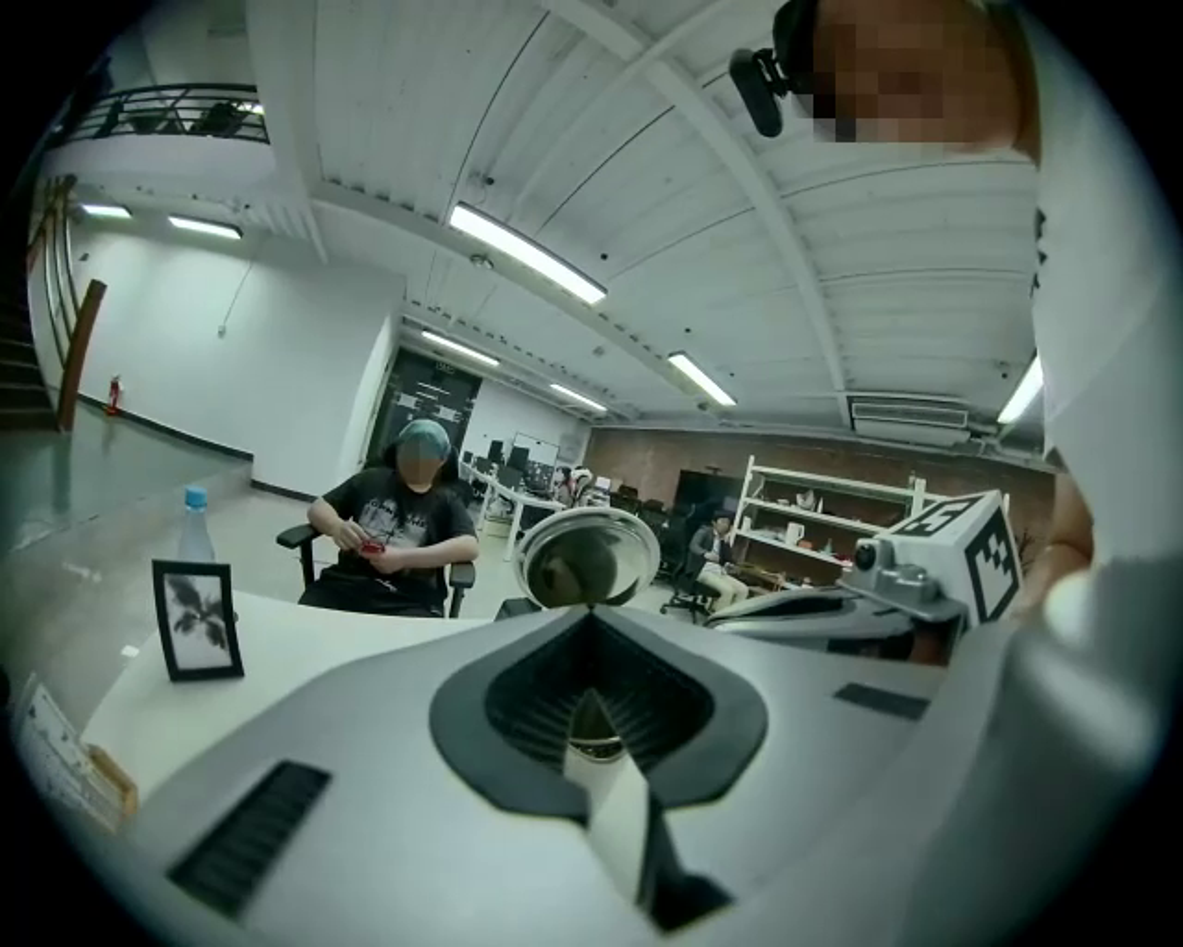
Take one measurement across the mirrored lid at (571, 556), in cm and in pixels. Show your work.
Actual size ≈ 12.8 cm
Edges: (515, 560), (659, 551)
Size in the image = √((659 − 515)² + (560 − 551)²) = 144 px
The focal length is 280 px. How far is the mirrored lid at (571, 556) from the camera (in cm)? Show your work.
Depth = focal length × actual size ÷ size in the image = 280 × 12.8 ÷ 144 = 24.9 cm
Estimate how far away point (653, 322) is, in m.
2.69
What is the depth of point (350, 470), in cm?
326.0
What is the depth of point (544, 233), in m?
1.79
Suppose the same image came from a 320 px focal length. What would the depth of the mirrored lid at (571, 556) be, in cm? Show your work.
Depth = focal length × actual size ÷ size in the image = 320 × 12.8 ÷ 144 = 28.4 cm
